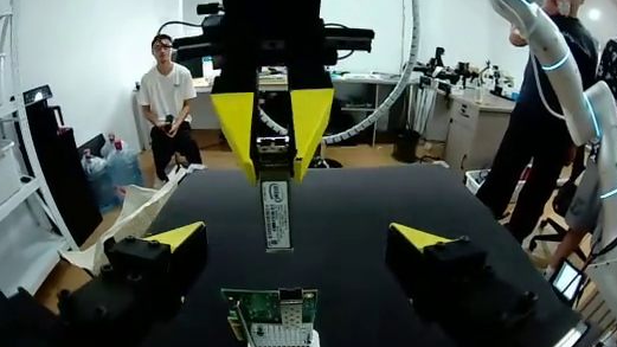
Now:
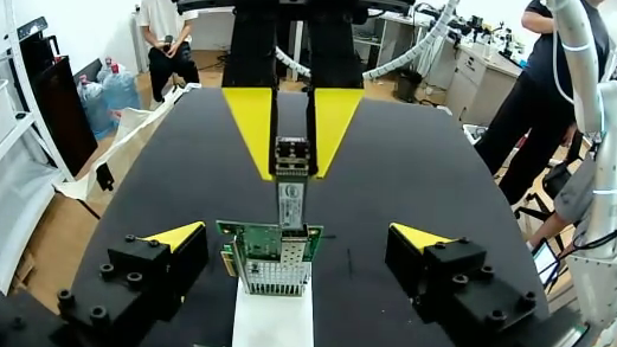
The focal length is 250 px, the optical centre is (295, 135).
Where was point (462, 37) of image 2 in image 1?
[452, 86]
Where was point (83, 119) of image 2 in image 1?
[88, 191]
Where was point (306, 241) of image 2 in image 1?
[302, 301]
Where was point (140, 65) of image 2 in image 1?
[142, 143]
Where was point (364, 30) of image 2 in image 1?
[356, 96]
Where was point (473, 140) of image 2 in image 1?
[477, 185]
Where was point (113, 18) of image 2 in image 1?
[114, 94]
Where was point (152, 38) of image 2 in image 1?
[153, 117]
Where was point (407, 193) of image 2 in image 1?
hidden
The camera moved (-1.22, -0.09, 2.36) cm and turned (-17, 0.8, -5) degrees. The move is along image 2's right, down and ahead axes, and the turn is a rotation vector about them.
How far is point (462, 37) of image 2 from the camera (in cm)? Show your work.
Same point in image 1: (452, 86)
Lens distortion: too large to triangulate
Depth by eye: about 157.7 cm
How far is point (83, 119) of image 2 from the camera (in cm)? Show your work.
Same point in image 1: (88, 191)
Lens distortion: too large to triangulate
Depth by eye: about 123.5 cm
